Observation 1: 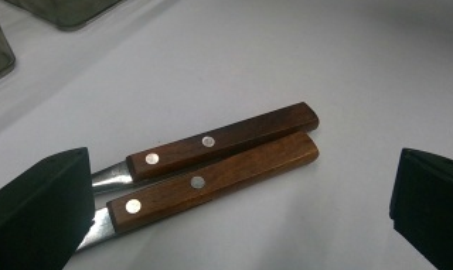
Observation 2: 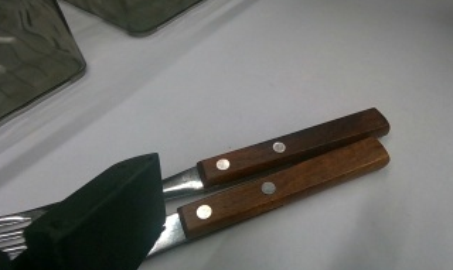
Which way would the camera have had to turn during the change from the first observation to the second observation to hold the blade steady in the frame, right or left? Right
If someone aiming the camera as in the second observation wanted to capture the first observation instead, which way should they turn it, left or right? Right
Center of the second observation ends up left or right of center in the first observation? Left
